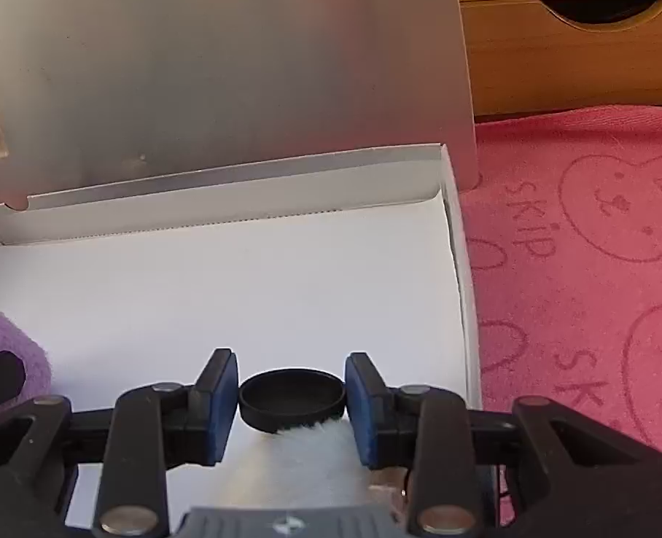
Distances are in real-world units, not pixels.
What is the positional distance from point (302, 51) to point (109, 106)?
4.71 inches

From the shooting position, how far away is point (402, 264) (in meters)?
0.24

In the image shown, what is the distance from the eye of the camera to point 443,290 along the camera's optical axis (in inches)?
8.93

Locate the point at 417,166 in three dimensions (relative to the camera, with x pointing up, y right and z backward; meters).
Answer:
(0.049, 0.042, -0.256)

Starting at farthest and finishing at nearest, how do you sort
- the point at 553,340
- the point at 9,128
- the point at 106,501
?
the point at 9,128 > the point at 553,340 > the point at 106,501

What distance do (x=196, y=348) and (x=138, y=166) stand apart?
0.13 m

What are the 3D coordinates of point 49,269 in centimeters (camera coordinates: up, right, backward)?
(-0.2, -16.8, -29.5)

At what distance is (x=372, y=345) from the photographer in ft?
0.71

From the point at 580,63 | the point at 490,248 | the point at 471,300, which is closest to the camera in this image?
the point at 471,300

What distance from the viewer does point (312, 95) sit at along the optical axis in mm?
269

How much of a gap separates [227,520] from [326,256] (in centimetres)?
20.2

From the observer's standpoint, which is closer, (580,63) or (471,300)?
(471,300)

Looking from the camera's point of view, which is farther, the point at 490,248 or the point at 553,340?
the point at 490,248

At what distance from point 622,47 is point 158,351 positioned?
11.51 inches

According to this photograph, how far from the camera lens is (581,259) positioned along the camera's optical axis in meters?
0.23

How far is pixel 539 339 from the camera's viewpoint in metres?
0.21

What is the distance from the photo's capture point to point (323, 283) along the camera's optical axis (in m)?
0.24

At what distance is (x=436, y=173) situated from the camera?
0.26 metres

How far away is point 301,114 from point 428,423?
0.22 meters

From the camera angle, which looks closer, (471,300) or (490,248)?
(471,300)

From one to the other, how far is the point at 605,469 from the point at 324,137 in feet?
0.78

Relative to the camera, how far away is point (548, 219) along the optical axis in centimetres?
25.1

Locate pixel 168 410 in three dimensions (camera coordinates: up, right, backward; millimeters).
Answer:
(-27, -30, -96)
